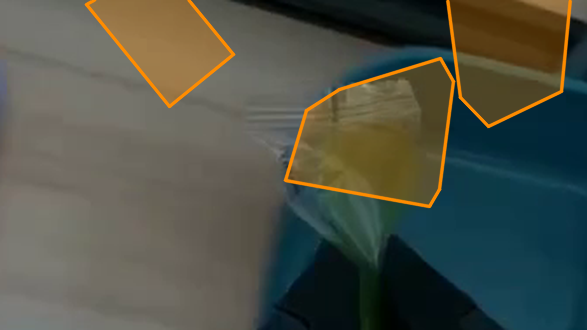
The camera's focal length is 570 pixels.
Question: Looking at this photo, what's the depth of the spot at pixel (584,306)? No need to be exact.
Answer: 19 cm

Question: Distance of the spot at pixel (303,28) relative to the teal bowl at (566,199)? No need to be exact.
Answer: 11 cm

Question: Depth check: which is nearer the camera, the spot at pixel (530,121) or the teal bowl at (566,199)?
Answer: the spot at pixel (530,121)

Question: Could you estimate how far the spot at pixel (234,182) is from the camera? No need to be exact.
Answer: 18 cm

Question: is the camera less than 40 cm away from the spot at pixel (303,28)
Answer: yes

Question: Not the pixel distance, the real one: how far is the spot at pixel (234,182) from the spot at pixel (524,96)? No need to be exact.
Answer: 9 cm

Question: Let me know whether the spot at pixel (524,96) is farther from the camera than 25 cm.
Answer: no

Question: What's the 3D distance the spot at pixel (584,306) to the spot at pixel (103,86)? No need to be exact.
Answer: 17 cm

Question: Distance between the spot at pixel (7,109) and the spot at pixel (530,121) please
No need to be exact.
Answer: 15 cm

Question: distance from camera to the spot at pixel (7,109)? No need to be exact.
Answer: 17 cm

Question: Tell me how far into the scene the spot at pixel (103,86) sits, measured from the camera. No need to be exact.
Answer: 18 cm

